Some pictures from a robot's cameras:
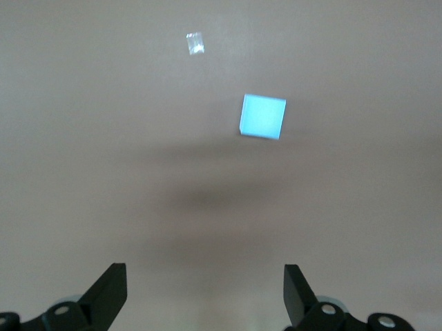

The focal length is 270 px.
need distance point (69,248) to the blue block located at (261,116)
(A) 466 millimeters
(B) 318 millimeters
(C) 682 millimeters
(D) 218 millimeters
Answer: A
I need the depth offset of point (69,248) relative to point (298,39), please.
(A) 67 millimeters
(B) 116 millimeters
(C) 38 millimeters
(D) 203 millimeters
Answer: B
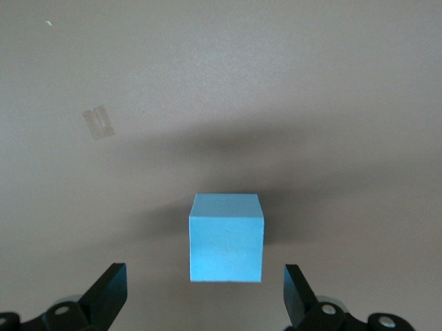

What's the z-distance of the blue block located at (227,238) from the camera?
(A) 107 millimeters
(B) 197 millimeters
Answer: B
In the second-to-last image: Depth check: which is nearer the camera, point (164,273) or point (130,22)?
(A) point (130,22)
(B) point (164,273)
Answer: A
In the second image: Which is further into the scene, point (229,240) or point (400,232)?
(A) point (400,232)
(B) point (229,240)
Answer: A
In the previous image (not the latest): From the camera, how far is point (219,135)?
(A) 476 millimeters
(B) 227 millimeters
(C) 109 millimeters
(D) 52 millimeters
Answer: A
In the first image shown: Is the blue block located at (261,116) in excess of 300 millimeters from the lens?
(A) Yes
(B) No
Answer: A
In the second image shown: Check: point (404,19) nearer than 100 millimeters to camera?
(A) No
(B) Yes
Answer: A
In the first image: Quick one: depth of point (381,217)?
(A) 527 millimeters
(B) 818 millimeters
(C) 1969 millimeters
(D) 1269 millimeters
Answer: A
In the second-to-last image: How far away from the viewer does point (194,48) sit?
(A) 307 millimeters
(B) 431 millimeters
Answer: B
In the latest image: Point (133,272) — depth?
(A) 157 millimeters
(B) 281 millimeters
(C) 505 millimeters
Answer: B
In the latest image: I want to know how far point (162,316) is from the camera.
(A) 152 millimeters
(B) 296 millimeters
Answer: B
